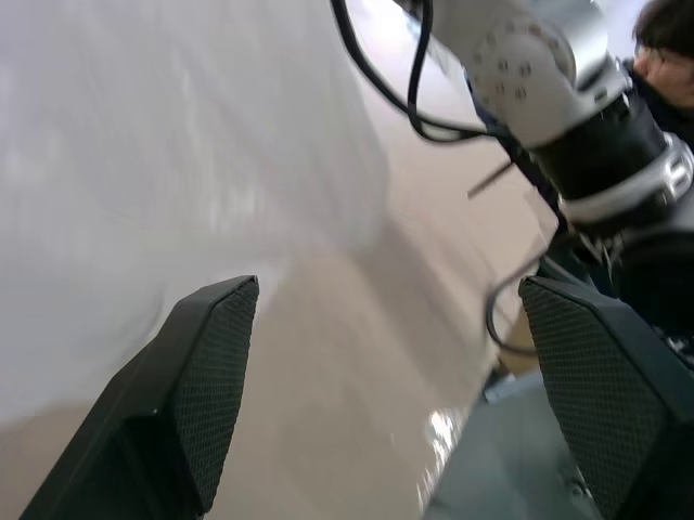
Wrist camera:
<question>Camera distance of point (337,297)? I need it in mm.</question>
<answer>It's about 229 mm away.</answer>
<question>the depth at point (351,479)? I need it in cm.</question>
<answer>About 17.4 cm from the camera.</answer>
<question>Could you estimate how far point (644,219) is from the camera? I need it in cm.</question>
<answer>I'd say 21.0 cm.</answer>
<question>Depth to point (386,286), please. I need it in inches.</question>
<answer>Its depth is about 10.3 in.</answer>
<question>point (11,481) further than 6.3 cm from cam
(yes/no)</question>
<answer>Yes.</answer>
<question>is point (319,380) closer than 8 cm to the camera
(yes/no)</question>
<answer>No.</answer>
